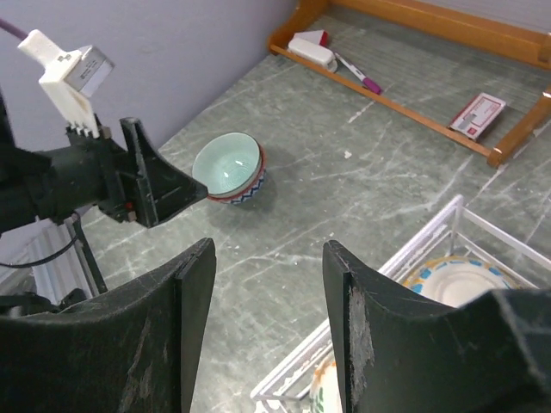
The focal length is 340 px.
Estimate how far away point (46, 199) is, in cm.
27.6
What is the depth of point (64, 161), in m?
0.288
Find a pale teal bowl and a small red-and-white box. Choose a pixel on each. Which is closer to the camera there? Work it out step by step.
Pale teal bowl: at (226, 165), depth ≈ 54.5 cm
Small red-and-white box: at (479, 114), depth ≈ 45.6 cm
Comparison: 45.6 < 54.5
Answer: small red-and-white box
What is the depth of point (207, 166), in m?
0.539
